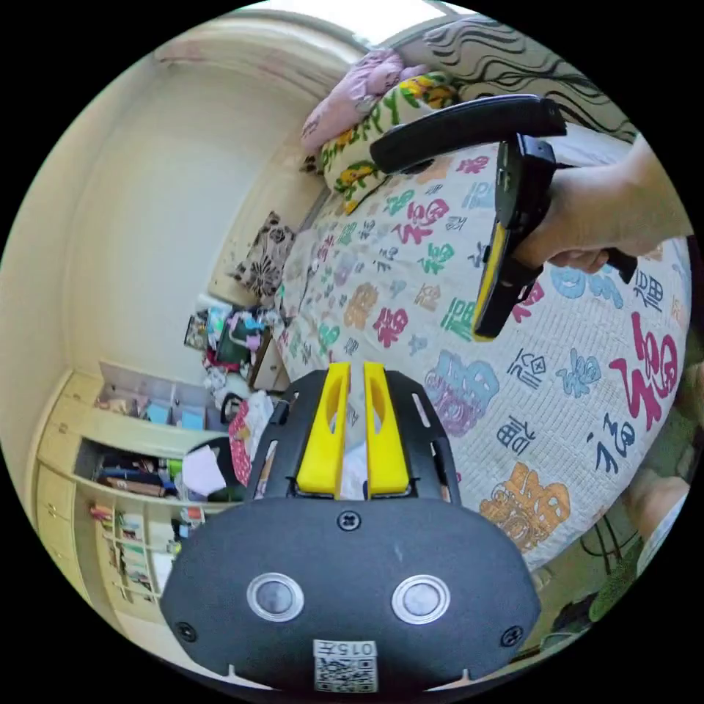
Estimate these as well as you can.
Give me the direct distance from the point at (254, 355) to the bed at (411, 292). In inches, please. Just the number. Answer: 54.6
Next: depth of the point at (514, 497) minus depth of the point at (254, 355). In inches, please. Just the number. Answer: -50.4
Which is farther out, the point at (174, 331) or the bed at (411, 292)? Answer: point at (174, 331)
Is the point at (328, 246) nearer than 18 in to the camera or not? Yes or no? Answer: no
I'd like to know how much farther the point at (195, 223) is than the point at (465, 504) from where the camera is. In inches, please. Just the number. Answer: 31.0
